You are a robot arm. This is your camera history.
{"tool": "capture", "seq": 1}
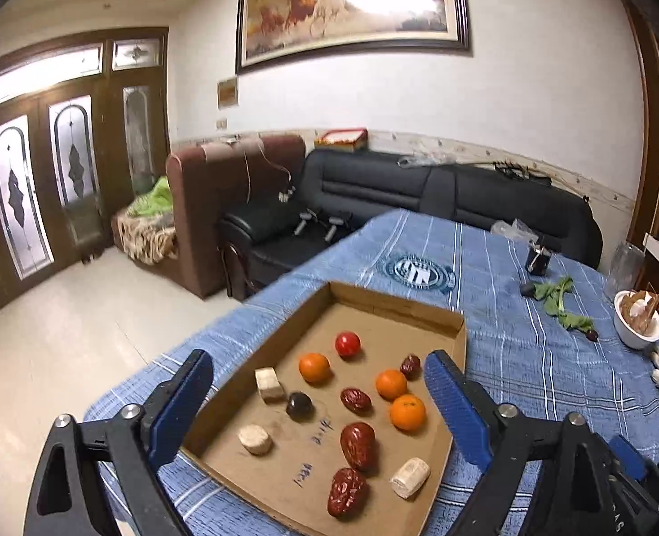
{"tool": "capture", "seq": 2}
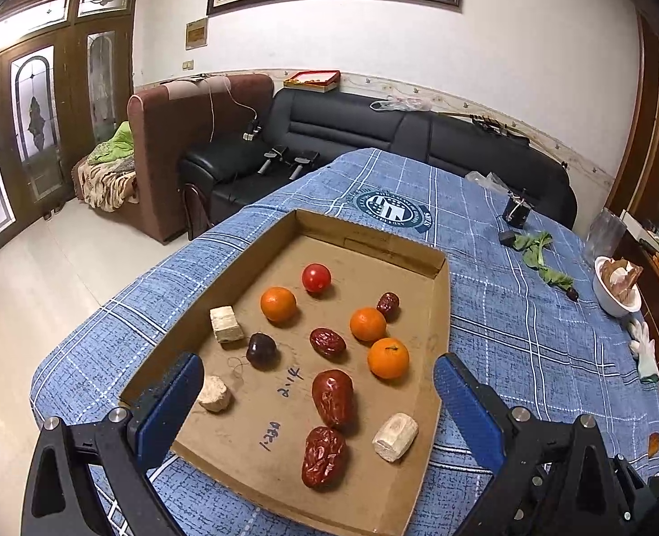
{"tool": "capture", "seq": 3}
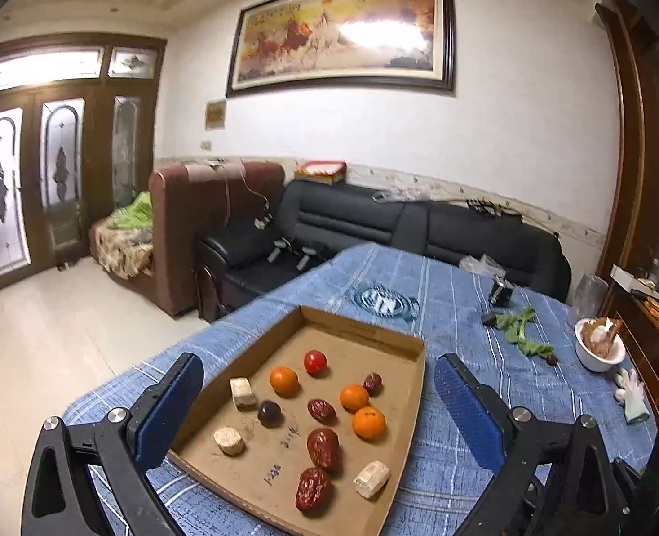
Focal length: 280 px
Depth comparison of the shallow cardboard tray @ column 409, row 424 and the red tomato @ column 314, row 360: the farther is the red tomato.
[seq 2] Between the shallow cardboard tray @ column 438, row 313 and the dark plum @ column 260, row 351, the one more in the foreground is the dark plum.
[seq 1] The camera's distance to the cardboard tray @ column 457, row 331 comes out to 339 mm.
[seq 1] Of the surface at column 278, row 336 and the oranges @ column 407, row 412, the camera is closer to the oranges @ column 407, row 412.
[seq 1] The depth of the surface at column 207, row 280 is 1613 mm.
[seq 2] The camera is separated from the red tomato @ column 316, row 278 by 274 mm.
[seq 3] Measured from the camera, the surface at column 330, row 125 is 1763 mm away.
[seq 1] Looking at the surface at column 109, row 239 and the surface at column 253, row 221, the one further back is the surface at column 109, row 239.
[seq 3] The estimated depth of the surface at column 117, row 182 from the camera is 2405 mm.
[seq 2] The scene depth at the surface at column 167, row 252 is 1450 mm.
